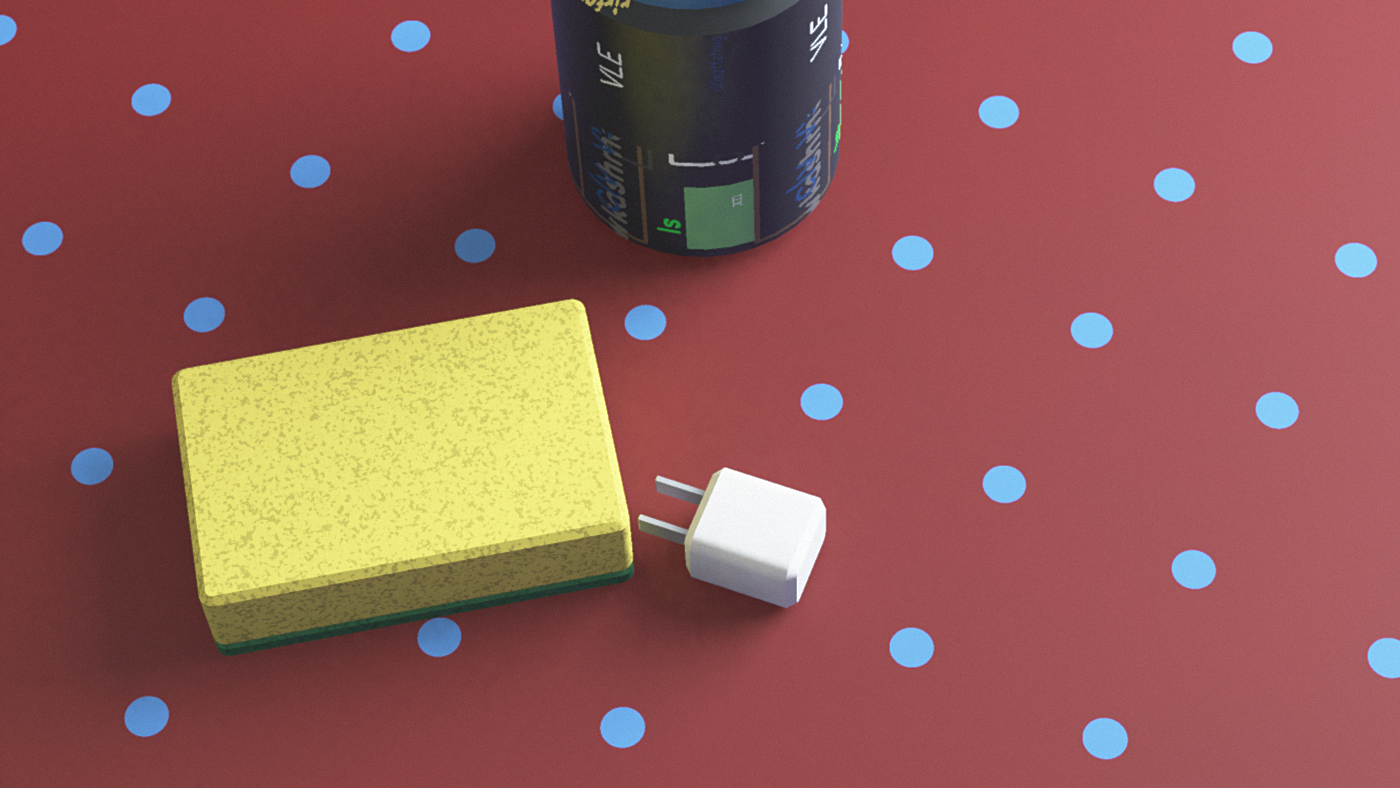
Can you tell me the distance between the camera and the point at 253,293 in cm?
88.3

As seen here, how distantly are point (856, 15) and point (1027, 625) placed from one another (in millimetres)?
210

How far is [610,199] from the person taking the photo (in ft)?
2.86

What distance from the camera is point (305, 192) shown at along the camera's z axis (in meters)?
0.90

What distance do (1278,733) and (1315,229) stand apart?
0.525ft

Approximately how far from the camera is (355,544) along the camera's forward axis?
0.80m

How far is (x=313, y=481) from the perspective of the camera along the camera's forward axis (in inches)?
32.04

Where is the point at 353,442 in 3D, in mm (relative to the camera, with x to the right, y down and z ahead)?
(-92, 13, 820)

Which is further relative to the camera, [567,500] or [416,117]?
[416,117]

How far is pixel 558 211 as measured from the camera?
0.90 metres

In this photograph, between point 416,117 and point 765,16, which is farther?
point 416,117

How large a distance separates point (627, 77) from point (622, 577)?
133mm

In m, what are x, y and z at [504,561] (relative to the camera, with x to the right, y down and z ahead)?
(-0.051, 0.044, 0.808)

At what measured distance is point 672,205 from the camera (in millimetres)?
858

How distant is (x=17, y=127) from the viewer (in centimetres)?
91.6

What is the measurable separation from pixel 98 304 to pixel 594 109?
159 mm

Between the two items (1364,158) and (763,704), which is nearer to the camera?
(763,704)
